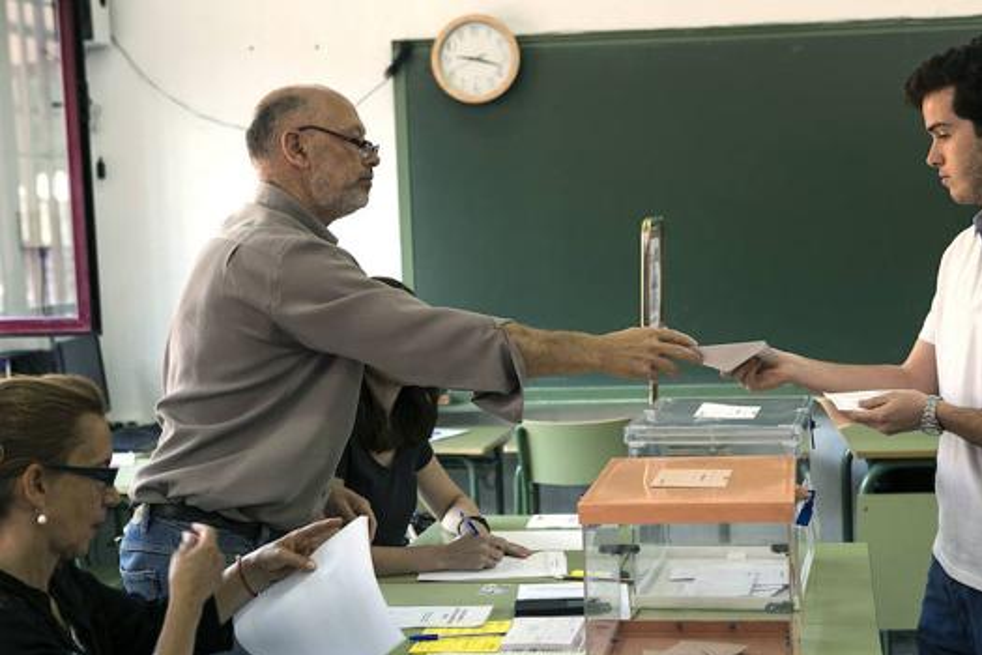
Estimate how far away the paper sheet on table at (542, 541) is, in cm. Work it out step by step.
Opposite edges: (493, 534), (582, 533)
Actual size across the view ≈ 19.6 cm
Size in pixels = sqrt((582 - 493)^2 + (534 - 533)^2) = 89 px
Focal length ≈ 1250 px
Depth = focal length * actual size / size in pixels = 1250 * 19.6 / 89 = 275.3 cm
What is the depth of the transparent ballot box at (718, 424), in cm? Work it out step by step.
Opposite edges: (624, 429), (811, 429)
Actual size across the view ≈ 32.5 cm
Size in pixels = 811 - 624 = 187 px
Depth = focal length * actual size / size in pixels = 1250 * 32.5 / 187 = 217.2 cm
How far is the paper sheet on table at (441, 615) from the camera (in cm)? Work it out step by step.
Opposite edges: (392, 618), (490, 615)
Actual size across the view ≈ 17.1 cm
Size in pixels = sqrt((490 - 392)^2 + (618 - 615)^2) = 98 px
Depth = focal length * actual size / size in pixels = 1250 * 17.1 / 98 = 218.1 cm
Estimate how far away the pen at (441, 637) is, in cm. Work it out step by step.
Opposite edges: (408, 638), (506, 632)
Actual size across the view ≈ 16.1 cm
Size in pixels = sqrt((506 - 408)^2 + (638 - 632)^2) = 98 px
Depth = focal length * actual size / size in pixels = 1250 * 16.1 / 98 = 205.4 cm
